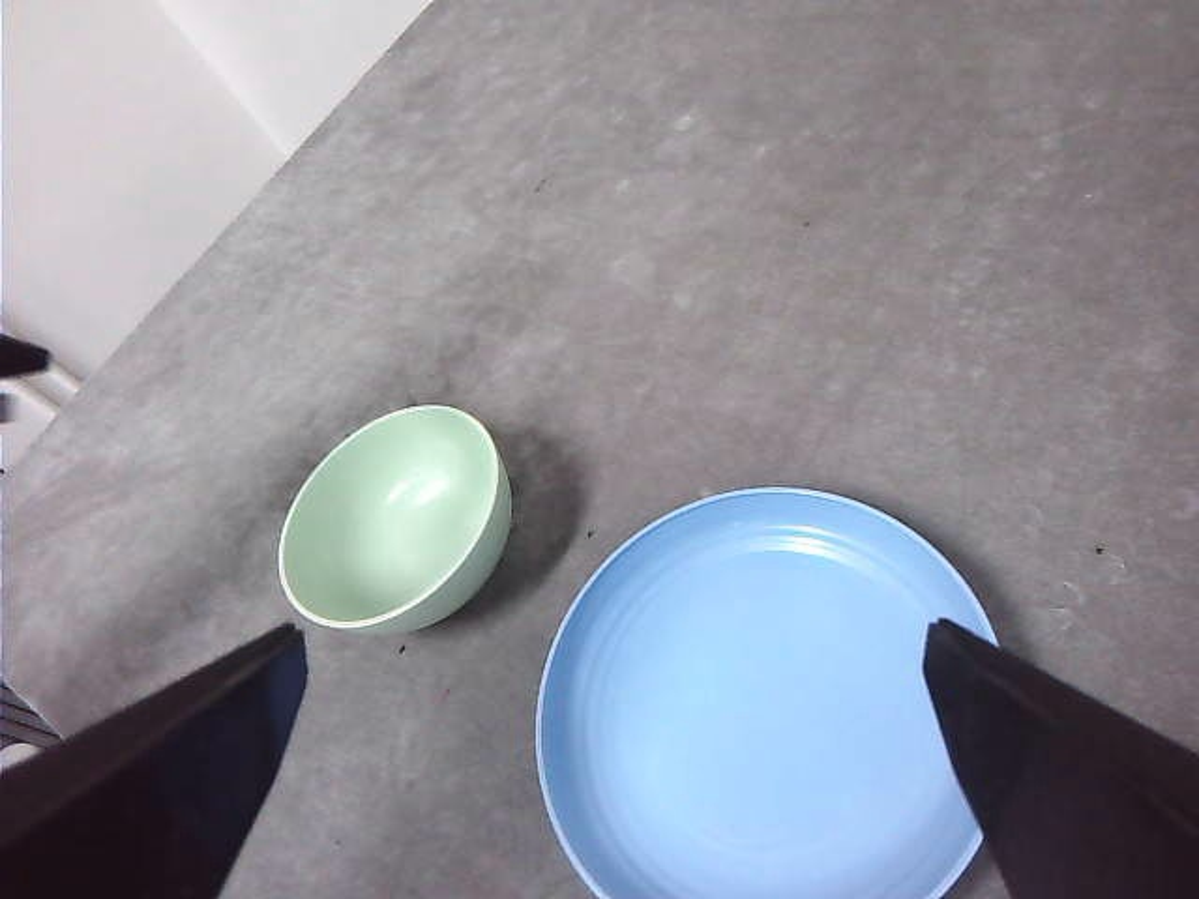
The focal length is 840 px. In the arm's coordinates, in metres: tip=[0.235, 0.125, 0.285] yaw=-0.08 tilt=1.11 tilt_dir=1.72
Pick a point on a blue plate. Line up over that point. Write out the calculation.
Blue plate: pixel (739, 738)
Going straight down, the gripper lands: below the image
Gap right in the image ≈ -0.053 m
Gap up in the image ≈ 0.084 m
Image right, in the arm's axes = (cos(yaw), sin(yaw)) = (cos(-0.08), sin(-0.08)) = (0.997, -0.080)
Image up, in the arm's axes = (-sin(yaw), cos(yaw)) = (0.080, 0.997)
Move = gap right * image right + gap up * image up = -0.053 * (0.997, -0.080) + 0.084 * (0.080, 0.997) = (-0.046, 0.088) m
Goal = tip + move = (0.235, 0.125) + (-0.046, 0.088) = (0.189, 0.213) m
Length of the move = sqrt((-0.046)^2 + 0.088^2) = 0.099 m
Already lined up (within 0.02 m)? 0.099 >= 0.02, so no
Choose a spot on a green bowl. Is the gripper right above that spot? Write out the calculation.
Green bowl: pixel (398, 525)
Going straight down, the gripper lands: below the image
Gap right in the image ≈ -0.252 m
Gap up in the image ≈ 0.239 m
Image right, in the arm's axes = (cos(yaw), sin(yaw)) = (cos(-0.08), sin(-0.08)) = (0.997, -0.080)
Image up, in the arm's axes = (-sin(yaw), cos(yaw)) = (0.080, 0.997)
Move = gap right * image right + gap up * image up = -0.252 * (0.997, -0.080) + 0.239 * (0.080, 0.997) = (-0.232, 0.258) m
Goal = tip + move = (0.235, 0.125) + (-0.232, 0.258) = (0.003, 0.383) m
Length of the move = sqrt((-0.232)^2 + 0.258^2) = 0.347 m
Lined up (within 0.02 m)? 0.347 >= 0.02, so no
